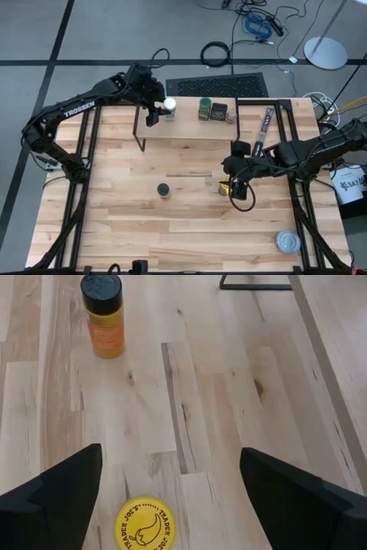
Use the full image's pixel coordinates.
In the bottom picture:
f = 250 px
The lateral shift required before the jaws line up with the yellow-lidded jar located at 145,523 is 1.4cm to the left.
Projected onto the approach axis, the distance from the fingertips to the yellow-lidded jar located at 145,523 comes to 5.4cm.
